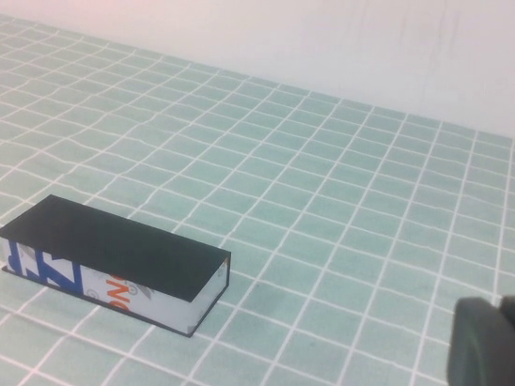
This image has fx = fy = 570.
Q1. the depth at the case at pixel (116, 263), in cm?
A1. 44.8 cm

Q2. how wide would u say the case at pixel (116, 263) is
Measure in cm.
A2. 7.8 cm

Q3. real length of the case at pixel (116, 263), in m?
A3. 0.184 m

